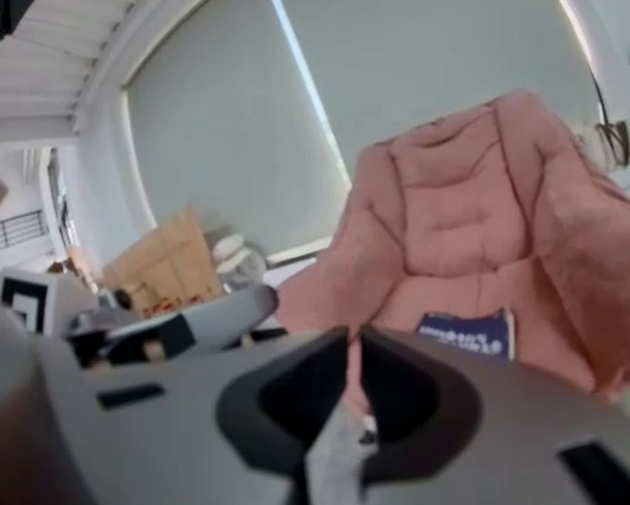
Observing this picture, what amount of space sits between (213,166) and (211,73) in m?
0.613

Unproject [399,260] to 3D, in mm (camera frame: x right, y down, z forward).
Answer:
(231, 25, 547)

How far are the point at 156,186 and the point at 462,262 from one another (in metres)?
1.991

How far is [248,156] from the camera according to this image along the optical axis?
113.1 cm

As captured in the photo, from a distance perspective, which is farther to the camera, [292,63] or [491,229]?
[292,63]

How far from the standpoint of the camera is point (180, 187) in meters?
1.370

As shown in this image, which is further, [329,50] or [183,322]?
[329,50]

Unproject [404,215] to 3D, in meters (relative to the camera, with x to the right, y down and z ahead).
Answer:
(0.273, -0.110, 0.590)

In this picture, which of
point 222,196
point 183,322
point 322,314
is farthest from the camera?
point 222,196

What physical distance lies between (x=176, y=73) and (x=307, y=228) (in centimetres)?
148.6

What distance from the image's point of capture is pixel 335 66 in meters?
0.807

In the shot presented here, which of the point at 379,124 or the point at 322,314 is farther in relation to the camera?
the point at 379,124

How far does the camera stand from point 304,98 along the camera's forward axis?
0.918 metres

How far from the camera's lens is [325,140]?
975 millimetres

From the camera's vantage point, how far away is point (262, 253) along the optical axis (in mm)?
1358

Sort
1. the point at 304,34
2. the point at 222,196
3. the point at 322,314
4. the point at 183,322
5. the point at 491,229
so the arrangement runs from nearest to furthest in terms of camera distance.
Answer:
the point at 183,322 → the point at 322,314 → the point at 491,229 → the point at 304,34 → the point at 222,196

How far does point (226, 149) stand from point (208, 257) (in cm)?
64.6

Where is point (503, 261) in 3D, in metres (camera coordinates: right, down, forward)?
(0.435, 0.034, 0.373)

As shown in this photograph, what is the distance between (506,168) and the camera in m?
0.385

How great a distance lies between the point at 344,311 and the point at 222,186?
1216 millimetres

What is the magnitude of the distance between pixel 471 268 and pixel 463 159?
0.317m

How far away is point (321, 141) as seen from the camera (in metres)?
0.983

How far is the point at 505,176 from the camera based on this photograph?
1.265 feet
